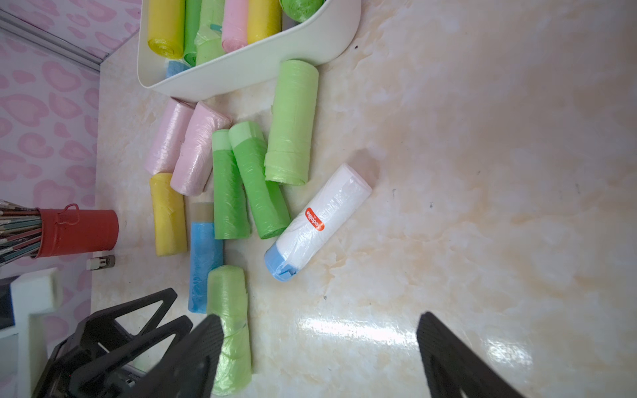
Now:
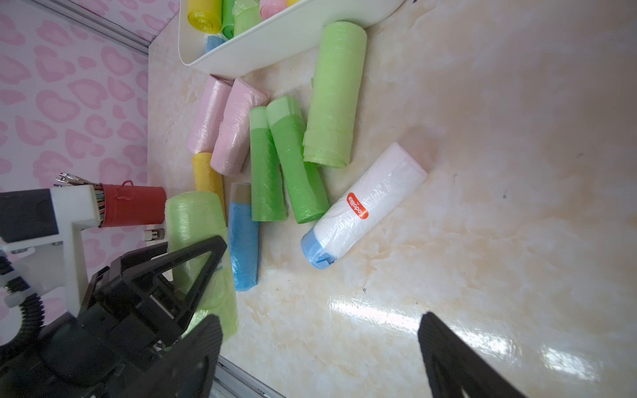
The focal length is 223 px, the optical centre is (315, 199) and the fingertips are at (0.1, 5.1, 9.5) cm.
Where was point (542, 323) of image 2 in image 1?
[464, 308]
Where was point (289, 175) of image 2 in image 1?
[251, 193]
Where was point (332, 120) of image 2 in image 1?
[290, 143]
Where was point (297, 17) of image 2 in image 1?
[257, 53]
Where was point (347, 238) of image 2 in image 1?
[307, 249]
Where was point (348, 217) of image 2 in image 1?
[307, 230]
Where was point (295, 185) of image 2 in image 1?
[257, 202]
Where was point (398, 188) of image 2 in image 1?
[348, 202]
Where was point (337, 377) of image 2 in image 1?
[303, 387]
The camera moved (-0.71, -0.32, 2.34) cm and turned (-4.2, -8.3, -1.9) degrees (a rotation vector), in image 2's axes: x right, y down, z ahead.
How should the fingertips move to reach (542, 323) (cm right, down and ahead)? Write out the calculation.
Match in image 1: (464, 308)
Lens distortion: small
Without the rotation = (464, 308) rotated by (4.2, 8.3, 1.9) degrees = (505, 305)
Disparity in x = 505 - 542 = -37 px
Pixels from centre = 505 - 315 = 190 px
Depth = (focal length × move right - pixels from centre × move ahead) / disparity = (223 × (-0.71) - 190 × 2.34) / (-37) = (-158.33 - 444.6) / (-37) = -602.93 / (-37) = 16.3 cm
Right of the camera ≈ 16.6 cm
Down from the camera ≈ 8.4 cm
Offset = (right, down, depth) - fingertips = (16.6, 8.4, 16.3) - (0.1, 5.1, 9.5) = (16.5, 3.3, 6.8) cm
If I closed now, would that point be between the fingertips? no
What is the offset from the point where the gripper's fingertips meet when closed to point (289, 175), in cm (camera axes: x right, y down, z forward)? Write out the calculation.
Match in image 1: (251, 193)
Lens distortion: small
Without the rotation = (251, 193) rotated by (4.2, 8.3, 1.9) degrees = (285, 175)
Disparity in x = 285 - 289 = -4 px, too small to triangulate
Depth by eye ≈ 26.7 cm
Right of the camera ≈ -3.2 cm
Down from the camera ≈ -2.7 cm
Offset = (right, down, depth) - fingertips = (-3.2, -2.7, 26.7) - (0.1, 5.1, 9.5) = (-3.3, -7.8, 17.2) cm
If I closed now, would that point be between the fingertips? no
